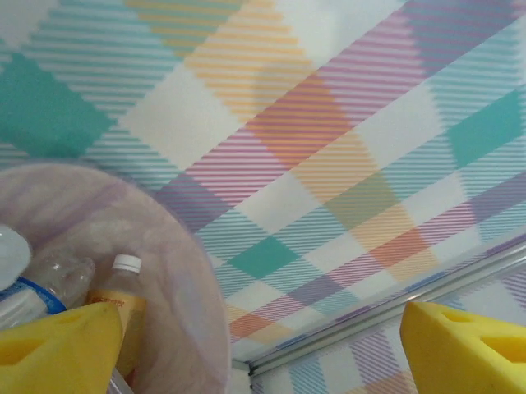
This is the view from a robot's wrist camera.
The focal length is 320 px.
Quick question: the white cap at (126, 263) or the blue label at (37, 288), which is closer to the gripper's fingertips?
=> the blue label
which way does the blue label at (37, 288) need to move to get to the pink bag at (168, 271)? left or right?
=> right
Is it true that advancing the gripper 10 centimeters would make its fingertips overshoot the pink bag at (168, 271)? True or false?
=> false
